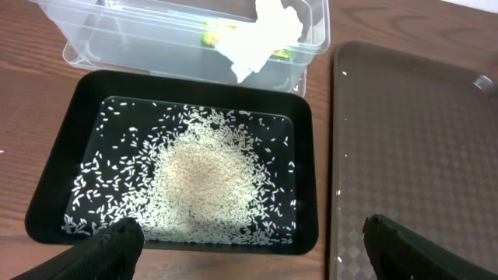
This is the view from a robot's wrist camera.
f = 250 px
**Question:** What advance is still needed to bring the fingertips level with the tray at pixel (85,101) (centimeters)?
**Answer:** 20.6 cm

**Question:** The tray at pixel (85,101): left or right of the hand?
**Answer:** Left

